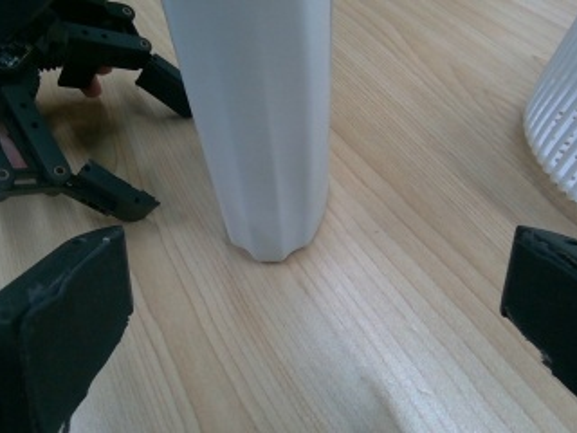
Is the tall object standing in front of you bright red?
No, it's white or pale grey.
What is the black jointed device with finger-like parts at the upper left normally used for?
It is normally used for gripping and holding objects.
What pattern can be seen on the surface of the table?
Wood grain
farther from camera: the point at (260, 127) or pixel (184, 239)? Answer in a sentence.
Pixel (184, 239) is deeper.
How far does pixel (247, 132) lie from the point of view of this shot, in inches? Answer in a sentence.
The depth is 5.3 inches.
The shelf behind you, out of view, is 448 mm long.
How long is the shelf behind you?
The shelf behind you is 448 mm long.
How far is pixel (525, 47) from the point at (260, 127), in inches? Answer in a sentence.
That's roughly 9.9 inches.
